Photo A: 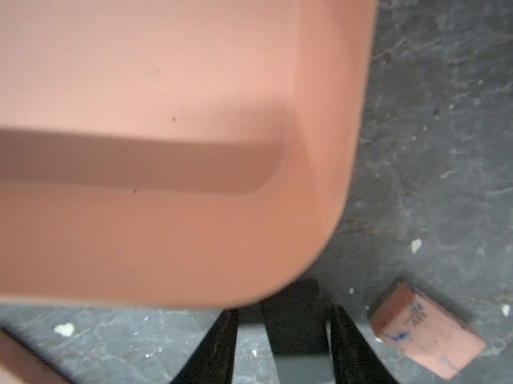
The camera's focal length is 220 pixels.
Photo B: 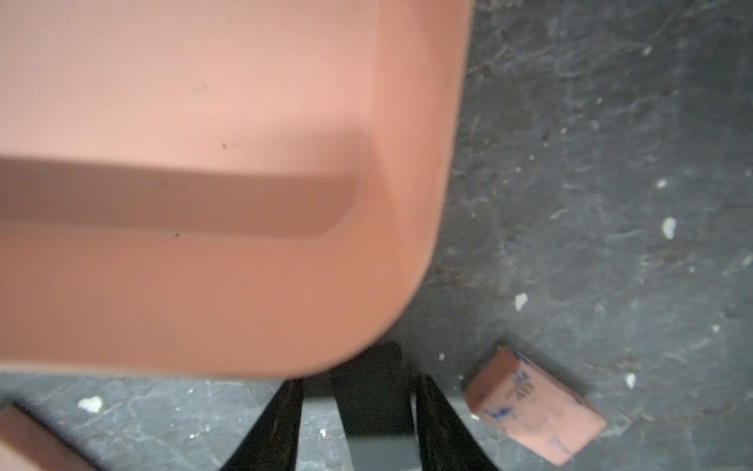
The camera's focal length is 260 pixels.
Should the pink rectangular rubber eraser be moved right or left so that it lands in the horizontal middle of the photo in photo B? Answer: left
